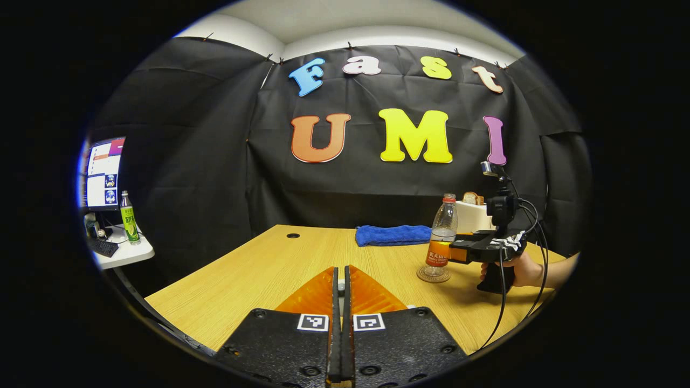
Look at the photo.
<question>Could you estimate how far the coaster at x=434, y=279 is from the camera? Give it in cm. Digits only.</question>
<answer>30.5</answer>
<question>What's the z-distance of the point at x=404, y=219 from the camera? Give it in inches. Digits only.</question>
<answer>28.1</answer>
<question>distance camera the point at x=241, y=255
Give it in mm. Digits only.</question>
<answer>397</answer>
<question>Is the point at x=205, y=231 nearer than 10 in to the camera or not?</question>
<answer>no</answer>
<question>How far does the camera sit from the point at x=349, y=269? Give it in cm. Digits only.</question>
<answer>14.2</answer>
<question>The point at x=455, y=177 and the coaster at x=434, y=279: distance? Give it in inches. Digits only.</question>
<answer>21.7</answer>
